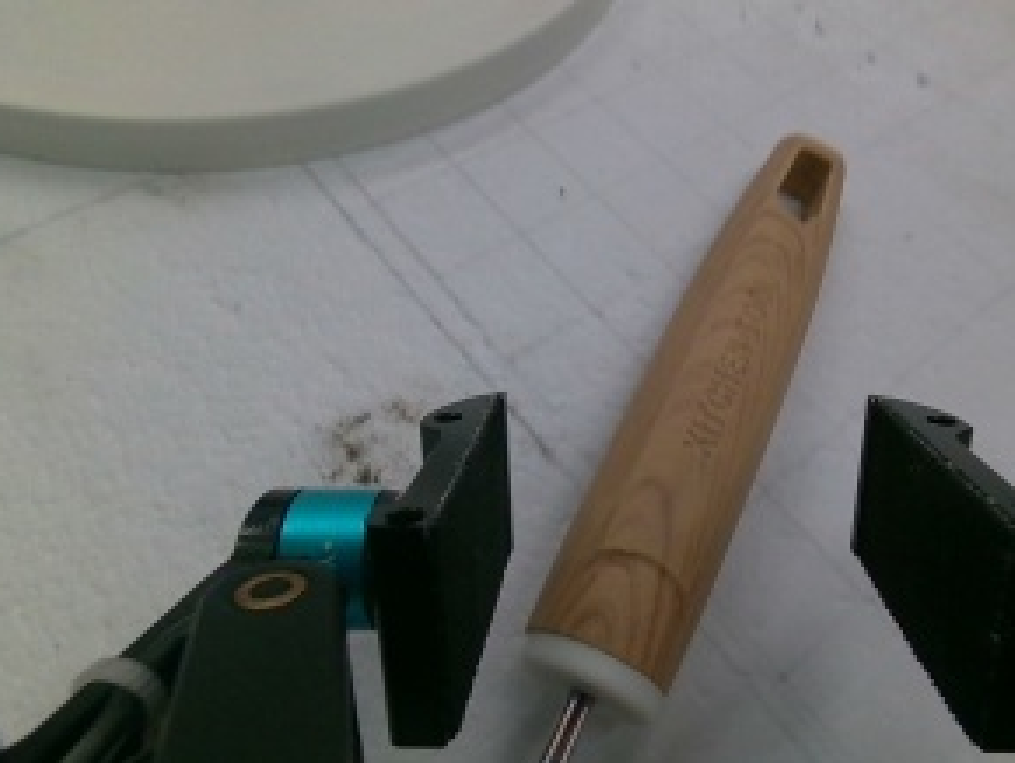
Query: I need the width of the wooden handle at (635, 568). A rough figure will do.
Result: Approximately 2 cm.
